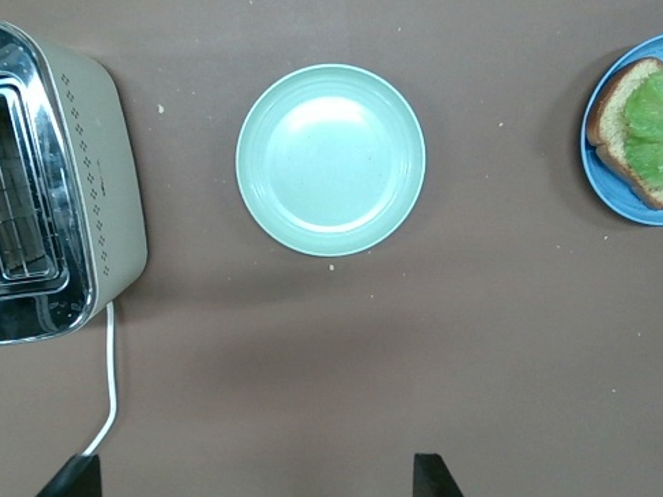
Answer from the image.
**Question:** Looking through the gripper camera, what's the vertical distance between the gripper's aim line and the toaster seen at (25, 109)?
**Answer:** up 0.157 m

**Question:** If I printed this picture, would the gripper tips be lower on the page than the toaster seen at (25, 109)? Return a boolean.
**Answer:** true

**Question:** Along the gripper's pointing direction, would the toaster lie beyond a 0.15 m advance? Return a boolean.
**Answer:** true

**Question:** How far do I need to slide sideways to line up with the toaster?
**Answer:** left 0.188 m

